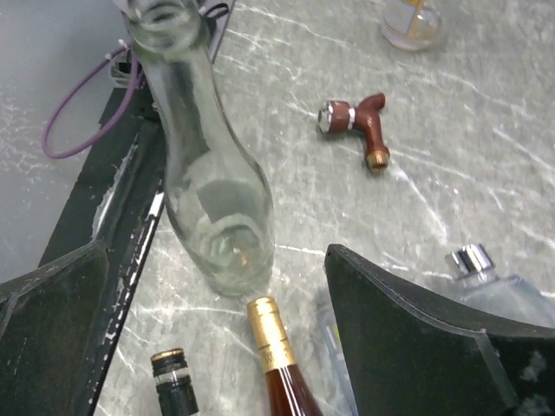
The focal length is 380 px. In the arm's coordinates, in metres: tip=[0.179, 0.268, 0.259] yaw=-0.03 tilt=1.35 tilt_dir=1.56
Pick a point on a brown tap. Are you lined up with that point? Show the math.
Brown tap: pixel (342, 117)
Spot straight below the gripper: (249, 341)
Gap right in the picture ≈ 0.116 m
Gap up in the picture ≈ 0.242 m
Picture right, in the arm's axes = (cos(yaw), sin(yaw)) = (cos(-0.03), sin(-0.03)) = (1.000, -0.030)
Picture up, in the arm's axes = (-sin(yaw), cos(yaw)) = (0.030, 1.000)
Move = gap right × picture right + gap up × picture up = 0.116 × (1.000, -0.030) + 0.242 × (0.030, 1.000) = (0.123, 0.239) m
Target = tip + move = (0.179, 0.268) + (0.123, 0.239) = (0.302, 0.507) m
Distance to move = √(0.123² + 0.239²) = 0.269 m
Lined up (within 0.02 m)? 0.269 ≥ 0.02, so no
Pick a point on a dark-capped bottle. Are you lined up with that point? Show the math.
Dark-capped bottle: pixel (177, 399)
Spot straight below the gripper: (249, 341)
Gap right in the picture ≈ -0.054 m
Gap up in the picture ≈ -0.052 m
Picture right, in the arm's axes = (cos(yaw), sin(yaw)) = (cos(-0.03), sin(-0.03)) = (1.000, -0.030)
Picture up, in the arm's axes = (-sin(yaw), cos(yaw)) = (0.030, 1.000)
Move = gap right × picture right + gap up × picture up = -0.054 × (1.000, -0.030) + (-0.052) × (0.030, 1.000) = (-0.056, -0.050) m
Target = tip + move = (0.179, 0.268) + (-0.056, -0.050) = (0.123, 0.218) m
Distance to move = √((-0.056)² + (-0.050)²) = 0.075 m
Lined up (within 0.02 m)? 0.075 ≥ 0.02, so no
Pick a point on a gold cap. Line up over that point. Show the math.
Gold cap: pixel (264, 315)
Spot straight below the gripper: (249, 341)
Gap right in the picture ≈ 0.016 m
Gap up in the picture ≈ 0.014 m
Picture right, in the arm's axes = (cos(yaw), sin(yaw)) = (cos(-0.03), sin(-0.03)) = (1.000, -0.030)
Picture up, in the arm's axes = (-sin(yaw), cos(yaw)) = (0.030, 1.000)
Move = gap right × picture right + gap up × picture up = 0.016 × (1.000, -0.030) + 0.014 × (0.030, 1.000) = (0.016, 0.014) m
Target = tip + move = (0.179, 0.268) + (0.016, 0.014) = (0.195, 0.282) m
Distance to move = √(0.016² + 0.014²) = 0.021 m
Lined up to begin with (within 0.02 m)? 0.021 ≥ 0.02, so no
